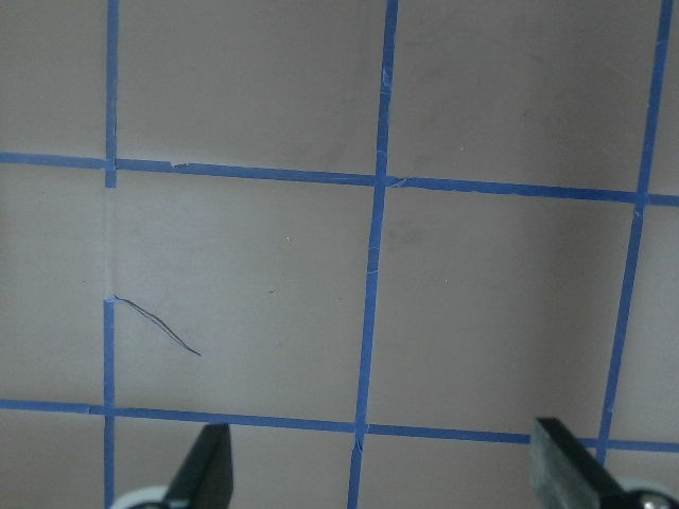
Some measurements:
What depth does the camera see point column 259, row 461 at?
A. 74.2 cm
B. 170.6 cm
C. 49.0 cm
D. 112.5 cm
C
Does the gap between the lens and point column 502, row 81 exceed 30 cm?
A. No
B. Yes
B
Work out how far point column 590, row 278 is from point column 340, row 63.
A. 20.5 cm
B. 30.2 cm
B
